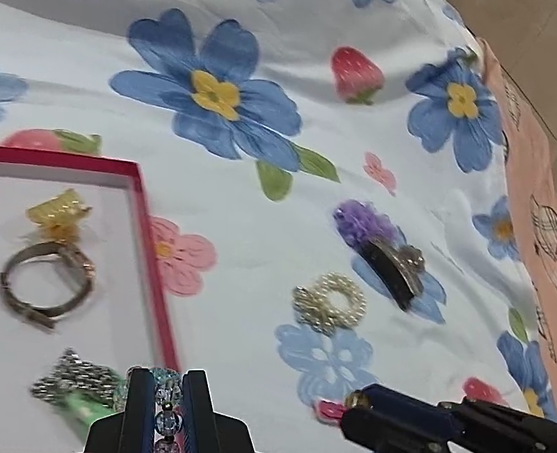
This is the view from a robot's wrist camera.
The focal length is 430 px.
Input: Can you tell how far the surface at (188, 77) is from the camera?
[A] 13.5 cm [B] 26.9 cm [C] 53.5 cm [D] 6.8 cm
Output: C
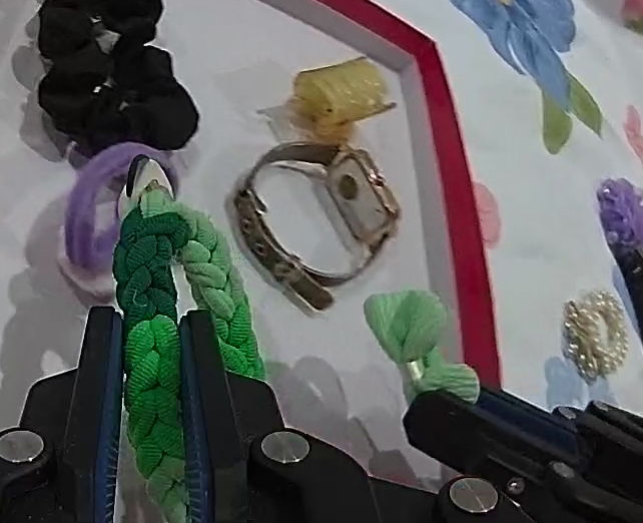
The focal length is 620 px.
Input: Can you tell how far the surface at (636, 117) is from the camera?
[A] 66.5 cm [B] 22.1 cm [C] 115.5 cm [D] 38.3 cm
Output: A
